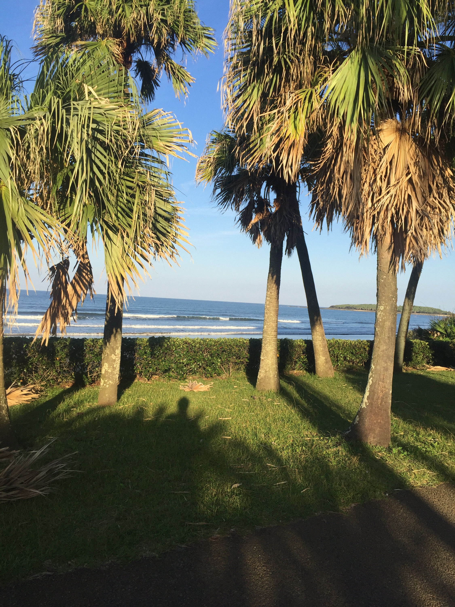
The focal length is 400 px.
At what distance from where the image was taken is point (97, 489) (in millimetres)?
4109

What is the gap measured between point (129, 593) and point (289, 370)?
10.2m

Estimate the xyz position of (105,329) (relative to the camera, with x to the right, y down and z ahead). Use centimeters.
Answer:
(-239, 52, 780)

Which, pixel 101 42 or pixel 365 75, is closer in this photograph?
pixel 365 75

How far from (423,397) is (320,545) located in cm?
707

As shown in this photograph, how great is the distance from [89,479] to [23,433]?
6.58 feet

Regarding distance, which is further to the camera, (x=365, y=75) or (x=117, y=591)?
(x=365, y=75)

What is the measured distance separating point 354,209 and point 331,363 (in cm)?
726

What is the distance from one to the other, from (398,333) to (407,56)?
8.41 meters

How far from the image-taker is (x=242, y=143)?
8109 mm

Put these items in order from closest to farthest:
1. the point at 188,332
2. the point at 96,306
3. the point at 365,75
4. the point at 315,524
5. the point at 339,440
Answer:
the point at 315,524 < the point at 365,75 < the point at 339,440 < the point at 188,332 < the point at 96,306

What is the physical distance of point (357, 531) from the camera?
354cm

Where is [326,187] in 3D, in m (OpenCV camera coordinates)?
(1.38, -1.62, 5.57)

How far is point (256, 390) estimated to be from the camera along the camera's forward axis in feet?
30.7

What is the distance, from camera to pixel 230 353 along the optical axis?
37.8 ft

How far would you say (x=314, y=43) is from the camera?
5.34 m

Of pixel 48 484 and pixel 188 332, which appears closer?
pixel 48 484

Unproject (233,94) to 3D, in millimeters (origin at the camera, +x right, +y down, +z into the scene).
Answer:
(95, -3202, 6137)

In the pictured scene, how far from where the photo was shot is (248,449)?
543 cm

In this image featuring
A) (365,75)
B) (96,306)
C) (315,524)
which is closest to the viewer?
(315,524)

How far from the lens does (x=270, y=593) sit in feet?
9.00

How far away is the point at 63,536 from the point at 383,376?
4406 mm

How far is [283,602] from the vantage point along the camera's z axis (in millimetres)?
2658
